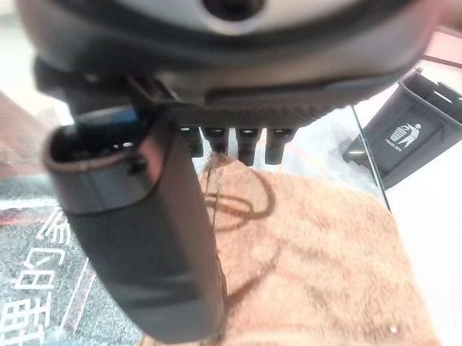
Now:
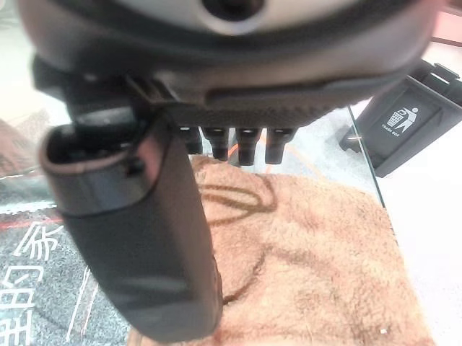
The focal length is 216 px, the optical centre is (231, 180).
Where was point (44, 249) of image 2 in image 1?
[66, 234]
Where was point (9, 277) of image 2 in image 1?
[30, 258]
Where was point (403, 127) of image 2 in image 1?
[406, 143]
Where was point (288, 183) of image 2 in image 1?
[300, 184]
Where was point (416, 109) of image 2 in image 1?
[419, 126]
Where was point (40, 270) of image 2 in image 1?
[61, 254]
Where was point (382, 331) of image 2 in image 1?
[392, 330]
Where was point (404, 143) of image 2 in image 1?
[407, 157]
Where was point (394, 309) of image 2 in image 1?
[403, 310]
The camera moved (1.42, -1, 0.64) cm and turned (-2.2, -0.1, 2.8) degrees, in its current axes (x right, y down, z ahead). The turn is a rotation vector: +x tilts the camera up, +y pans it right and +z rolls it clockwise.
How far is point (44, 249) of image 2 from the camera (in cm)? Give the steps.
Same point in image 1: (66, 234)
Lens distortion: small
With the camera's turn undone = (66, 234) rotated by (2.2, 0.1, -2.8) degrees = (71, 233)
Parallax in x = 71 − 44 = 27 px
Pixels from centre = 71 − 231 = -160 px
Depth = (focal length × move right − pixels from centre × move ahead) ÷ parallax = (216 × 1.42 − (-160) × 0.64) ÷ 27 = (306.72 − (-102.4)) ÷ 27 = 409.12 ÷ 27 = 15.2 cm
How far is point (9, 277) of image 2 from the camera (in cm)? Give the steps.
Same point in image 1: (30, 258)
Lens distortion: too large to triangulate
Depth ≈ 13.5 cm
